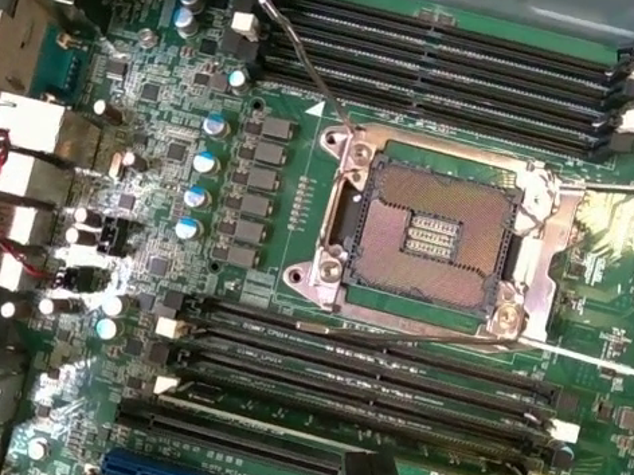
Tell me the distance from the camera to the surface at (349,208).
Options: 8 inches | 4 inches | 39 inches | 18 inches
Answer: 8 inches
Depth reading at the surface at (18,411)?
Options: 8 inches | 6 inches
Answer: 8 inches
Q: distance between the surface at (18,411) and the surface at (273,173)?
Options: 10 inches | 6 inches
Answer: 6 inches
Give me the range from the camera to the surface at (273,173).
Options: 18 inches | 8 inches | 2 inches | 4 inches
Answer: 8 inches
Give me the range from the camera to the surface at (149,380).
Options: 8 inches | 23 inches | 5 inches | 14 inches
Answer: 8 inches
